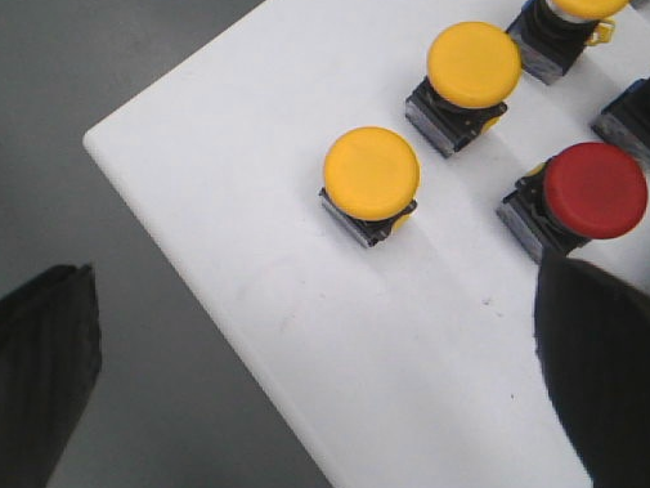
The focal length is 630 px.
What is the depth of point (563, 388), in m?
0.10
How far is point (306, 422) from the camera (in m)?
0.29
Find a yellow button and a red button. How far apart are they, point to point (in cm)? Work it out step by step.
Yellow button: at (371, 164), depth ≈ 24.8 cm
Red button: at (594, 183), depth ≈ 24.3 cm
Difference across the image ≈ 8.5 cm
Depth difference = 24.8 − 24.3 = 0.5 cm
Distance = √(difference across the image² + depth difference²) = √(8.5² + 0.5²) = 8.5 cm
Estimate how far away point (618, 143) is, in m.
0.32
